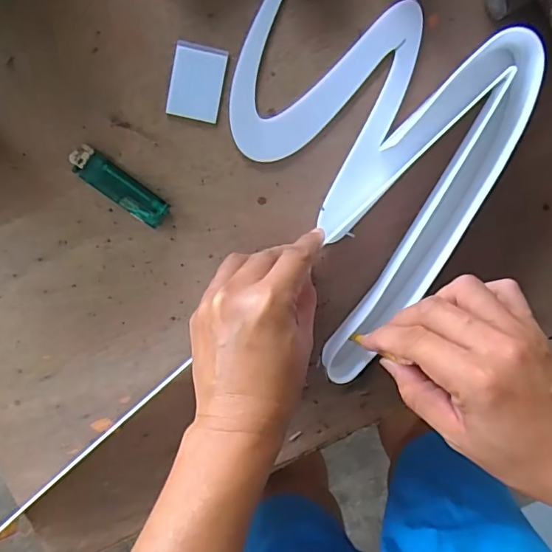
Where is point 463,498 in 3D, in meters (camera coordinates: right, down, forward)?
(0.206, 0.244, 0.567)

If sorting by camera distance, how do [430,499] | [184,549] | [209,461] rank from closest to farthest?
[184,549] → [209,461] → [430,499]

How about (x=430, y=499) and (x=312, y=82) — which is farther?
(x=430, y=499)

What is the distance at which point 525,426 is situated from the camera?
0.280 meters

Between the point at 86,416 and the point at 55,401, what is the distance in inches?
1.09

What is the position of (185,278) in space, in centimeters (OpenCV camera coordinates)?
(-7.2, 0.2, 41.3)

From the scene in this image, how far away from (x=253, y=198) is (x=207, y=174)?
0.040 m

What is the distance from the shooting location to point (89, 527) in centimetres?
43.4

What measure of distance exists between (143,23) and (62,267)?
0.643 feet

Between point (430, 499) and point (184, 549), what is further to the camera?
point (430, 499)

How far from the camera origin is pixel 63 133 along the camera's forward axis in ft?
1.289

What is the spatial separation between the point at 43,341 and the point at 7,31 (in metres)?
0.238

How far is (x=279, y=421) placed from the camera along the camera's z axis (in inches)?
12.57

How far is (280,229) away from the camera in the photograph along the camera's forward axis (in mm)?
414

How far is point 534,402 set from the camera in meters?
0.281

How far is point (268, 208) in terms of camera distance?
411 mm

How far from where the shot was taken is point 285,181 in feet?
1.345

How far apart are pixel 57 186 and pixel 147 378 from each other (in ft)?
0.546

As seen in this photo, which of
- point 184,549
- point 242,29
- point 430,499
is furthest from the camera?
point 430,499

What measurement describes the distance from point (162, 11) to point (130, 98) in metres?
0.068

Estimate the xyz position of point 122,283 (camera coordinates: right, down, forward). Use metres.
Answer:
(-0.122, 0.006, 0.413)

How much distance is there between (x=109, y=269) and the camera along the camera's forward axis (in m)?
0.410
